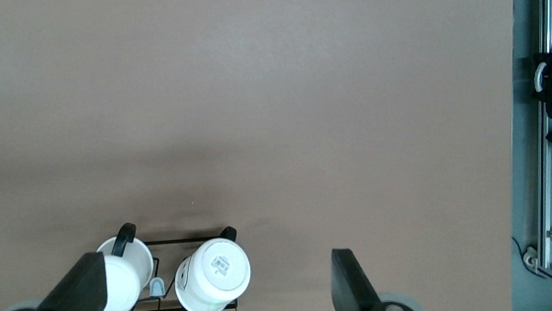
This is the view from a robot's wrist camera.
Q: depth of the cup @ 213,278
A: Maybe 528 millimeters.
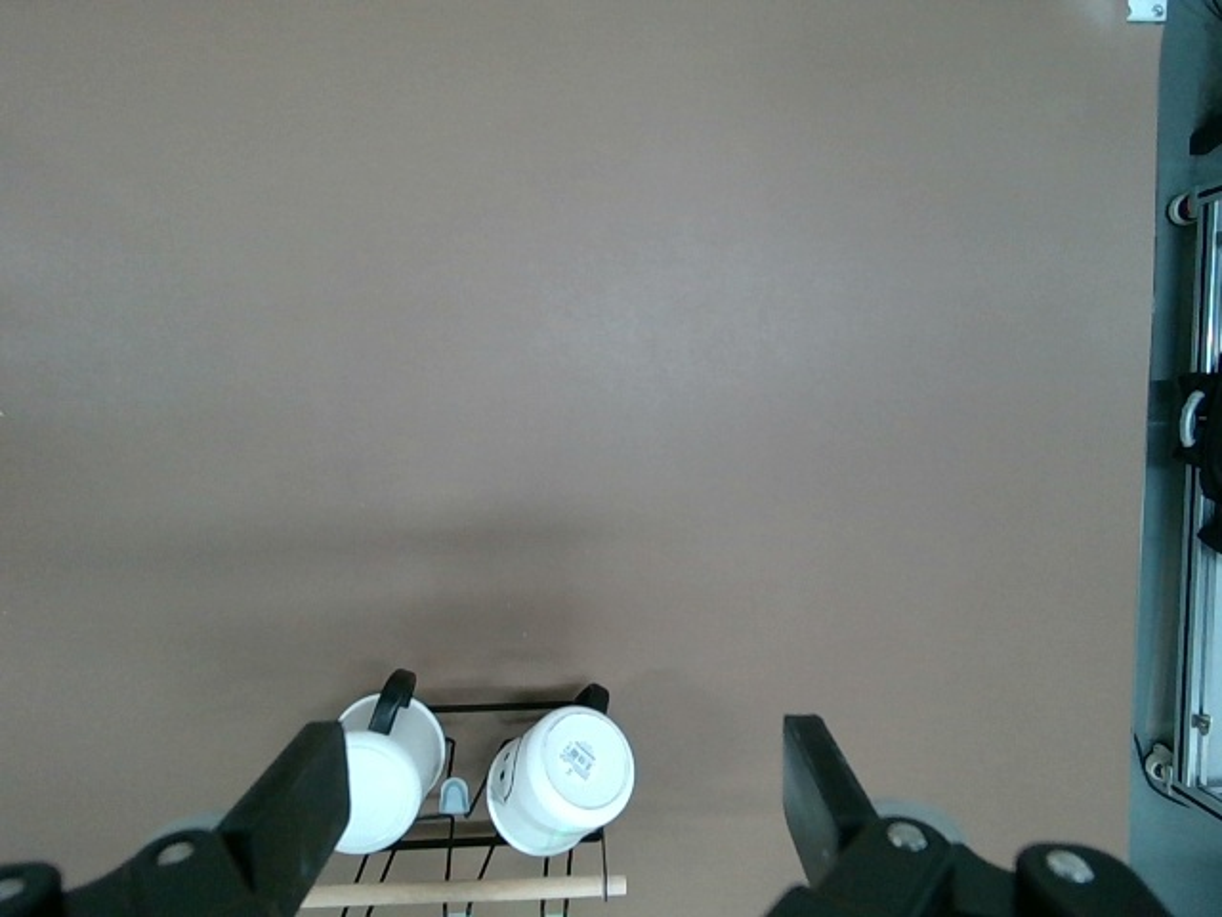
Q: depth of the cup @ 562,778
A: Maybe 530 millimeters.
